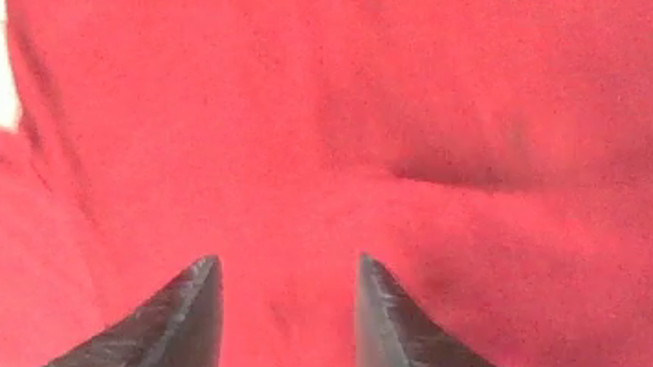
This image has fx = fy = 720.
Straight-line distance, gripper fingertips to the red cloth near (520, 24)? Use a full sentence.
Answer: Distance from the claw tips to the red cloth is estimated at 8.4 cm.
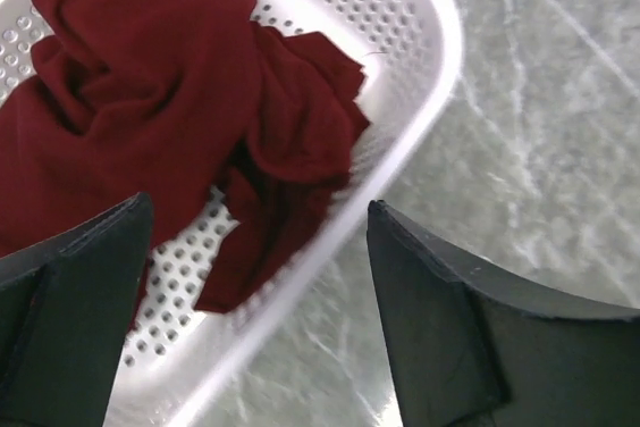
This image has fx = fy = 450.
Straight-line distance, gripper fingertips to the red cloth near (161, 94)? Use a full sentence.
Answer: Distance from the claw tips to the red cloth is estimated at 9.4 cm.
